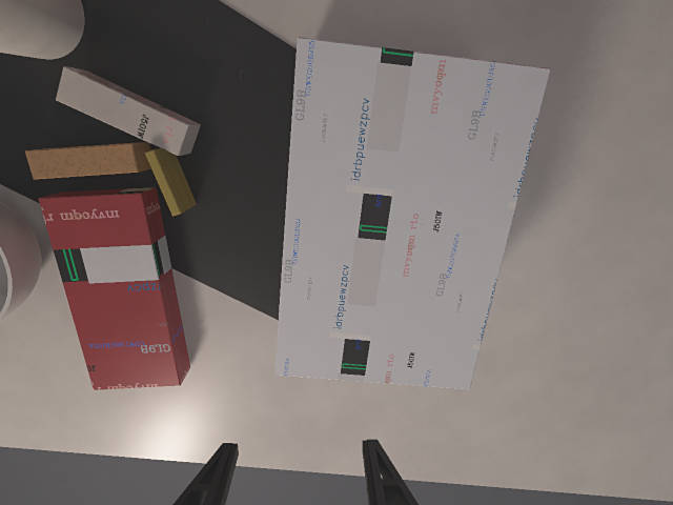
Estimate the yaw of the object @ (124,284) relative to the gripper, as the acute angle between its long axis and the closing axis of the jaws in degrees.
88
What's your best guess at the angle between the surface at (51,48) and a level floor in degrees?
87
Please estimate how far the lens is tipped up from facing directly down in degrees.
18
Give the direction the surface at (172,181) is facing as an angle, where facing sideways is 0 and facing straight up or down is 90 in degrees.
1
